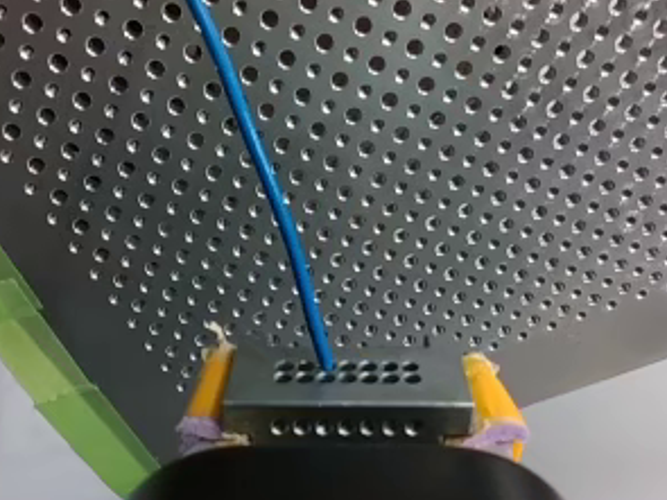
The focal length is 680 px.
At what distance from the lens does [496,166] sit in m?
0.383

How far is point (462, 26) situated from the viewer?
33.7 centimetres

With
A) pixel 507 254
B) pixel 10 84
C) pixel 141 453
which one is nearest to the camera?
pixel 10 84

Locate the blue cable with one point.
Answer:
(265, 175)

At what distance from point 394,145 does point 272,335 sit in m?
0.147

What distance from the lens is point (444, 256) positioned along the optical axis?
41.0 centimetres

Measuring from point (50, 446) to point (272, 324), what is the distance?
0.184m

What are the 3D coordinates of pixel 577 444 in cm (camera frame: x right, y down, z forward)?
(19.0, 15.1, 52.5)

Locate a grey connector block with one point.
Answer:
(344,394)

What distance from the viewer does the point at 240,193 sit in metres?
0.374

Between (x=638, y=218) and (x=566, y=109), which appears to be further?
(x=638, y=218)

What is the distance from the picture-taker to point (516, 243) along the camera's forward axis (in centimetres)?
41.0

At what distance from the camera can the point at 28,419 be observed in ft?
1.481

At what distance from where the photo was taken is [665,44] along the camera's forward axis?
0.352 m

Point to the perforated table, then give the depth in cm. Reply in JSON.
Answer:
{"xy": [536, 152], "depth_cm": 37.8}

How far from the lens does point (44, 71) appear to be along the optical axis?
0.330 meters

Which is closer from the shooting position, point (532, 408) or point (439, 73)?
point (439, 73)

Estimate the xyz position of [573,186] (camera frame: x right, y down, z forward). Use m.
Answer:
(0.138, -0.036, 0.392)

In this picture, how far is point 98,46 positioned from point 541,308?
303 mm

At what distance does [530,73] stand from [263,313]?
20.6 cm
